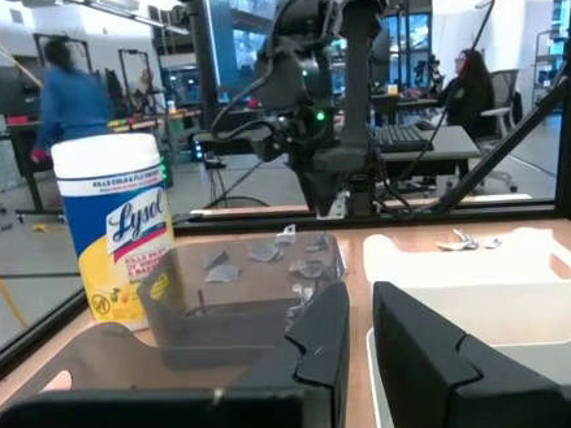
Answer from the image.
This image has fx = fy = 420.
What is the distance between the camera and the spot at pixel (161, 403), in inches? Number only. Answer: 1.4
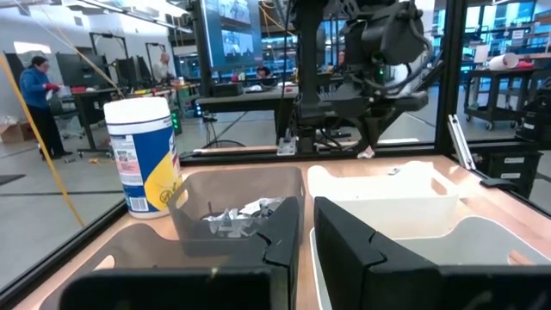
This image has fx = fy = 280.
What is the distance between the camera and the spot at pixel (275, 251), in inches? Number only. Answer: 2.5
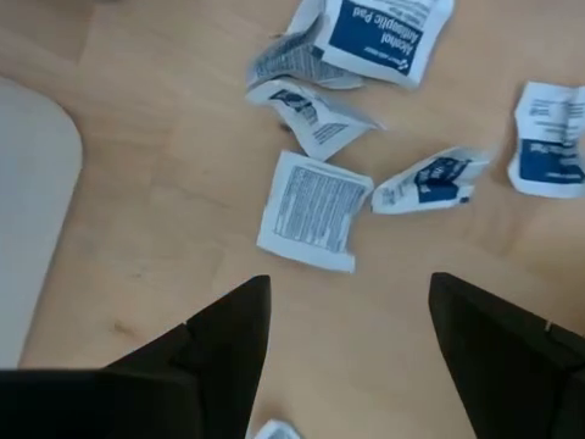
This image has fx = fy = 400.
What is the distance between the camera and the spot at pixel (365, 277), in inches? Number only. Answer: 7.6
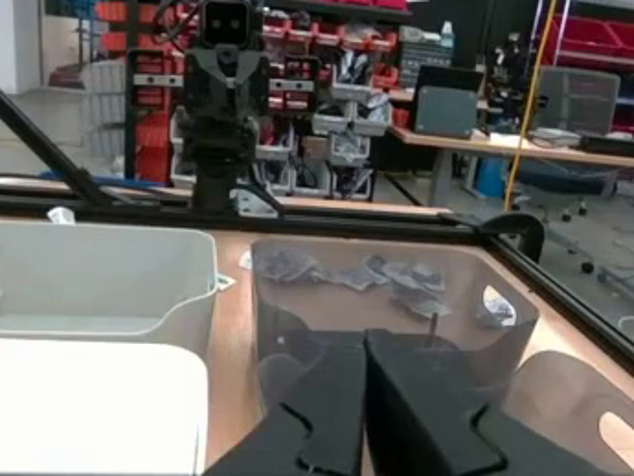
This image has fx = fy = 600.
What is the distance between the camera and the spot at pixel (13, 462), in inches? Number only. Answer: 11.0
